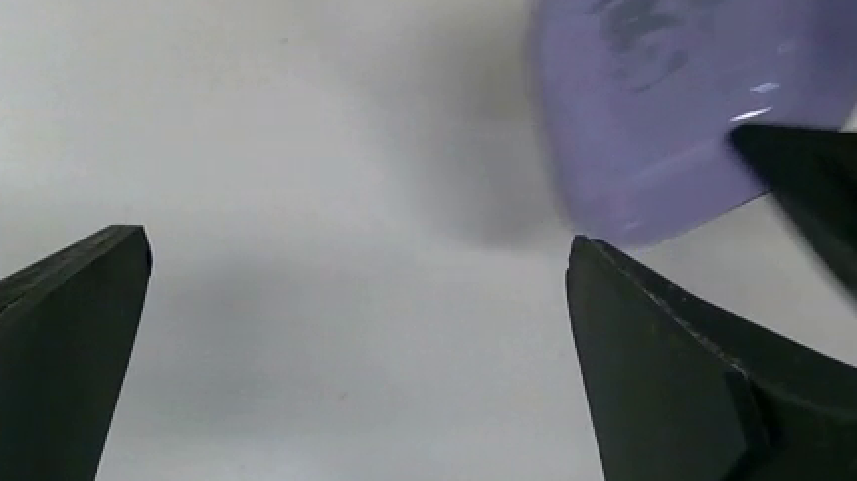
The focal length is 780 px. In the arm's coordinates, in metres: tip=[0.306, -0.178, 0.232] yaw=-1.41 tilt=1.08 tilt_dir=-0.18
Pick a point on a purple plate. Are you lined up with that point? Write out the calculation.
Purple plate: pixel (712, 6)
Where the gripper would land, going straight down: (104, 244)
Offset right in the picture ≈ 0.193 m
Offset up in the picture ≈ 0.094 m
Picture right, in the arm's axes = (cos(yaw), sin(yaw)) = (cos(-1.41), sin(-1.41)) = (0.160, -0.987)
Picture up, in the arm's axes = (-sin(yaw), cos(yaw)) = (0.987, 0.160)
Move = offset right × picture right + offset up × picture up = 0.193 × (0.160, -0.987) + 0.094 × (0.987, 0.160) = (0.124, -0.175) m
New position = tip + move = (0.306, -0.178) + (0.124, -0.175) = (0.430, -0.353) m
Distance to move = √(0.124² + (-0.175)²) = 0.214 m
Lined up (within 0.02 m)? 0.214 ≥ 0.02, so no
